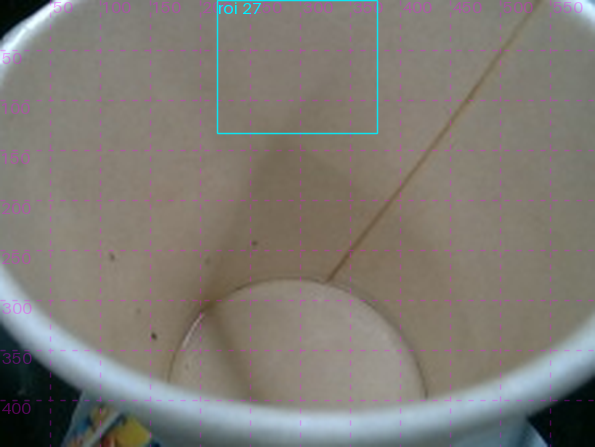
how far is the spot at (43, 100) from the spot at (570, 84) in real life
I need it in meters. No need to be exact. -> About 0.07 m apart.
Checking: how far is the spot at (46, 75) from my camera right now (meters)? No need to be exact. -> 0.07 m from the camera.
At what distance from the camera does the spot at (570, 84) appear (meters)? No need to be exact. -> I'd estimate 0.08 m.
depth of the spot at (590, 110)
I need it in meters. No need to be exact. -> Somewhere near 0.08 m.
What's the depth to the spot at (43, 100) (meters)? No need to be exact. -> Roughly 0.07 m.
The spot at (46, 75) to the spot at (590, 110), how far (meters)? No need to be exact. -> About 0.07 m apart.
